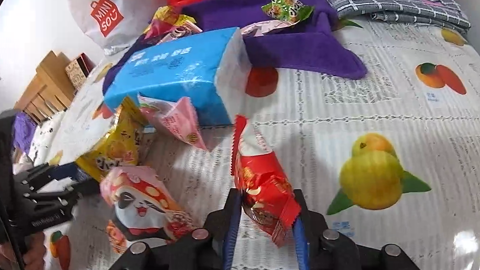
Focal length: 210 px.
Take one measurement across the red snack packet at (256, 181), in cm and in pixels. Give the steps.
Physical size ≈ 2.5 cm
Opposite edges: (240, 190), (282, 169)
Apparent size = sqrt((282 - 240)^2 + (190 - 169)^2) = 47 px
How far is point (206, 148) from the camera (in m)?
0.180
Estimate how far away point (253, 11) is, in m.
0.319
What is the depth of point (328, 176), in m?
0.147
